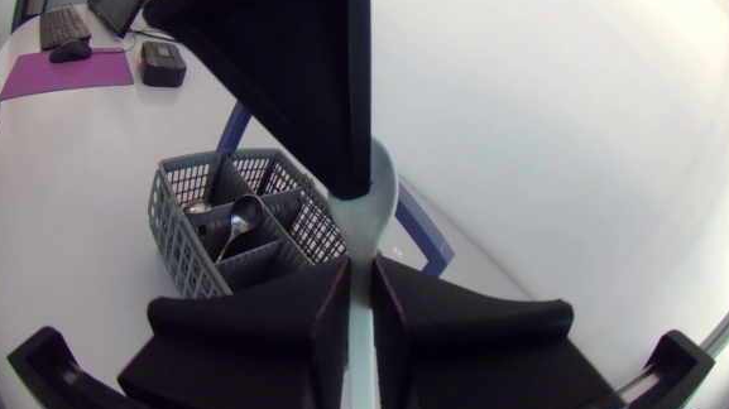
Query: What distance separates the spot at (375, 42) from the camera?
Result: 28.2 inches
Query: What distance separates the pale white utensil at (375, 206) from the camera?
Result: 3.7 inches
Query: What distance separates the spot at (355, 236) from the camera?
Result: 3.8 inches
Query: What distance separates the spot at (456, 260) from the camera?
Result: 23.2 inches
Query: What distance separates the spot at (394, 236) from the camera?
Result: 21.1 inches
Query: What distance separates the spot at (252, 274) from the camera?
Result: 9.0 inches
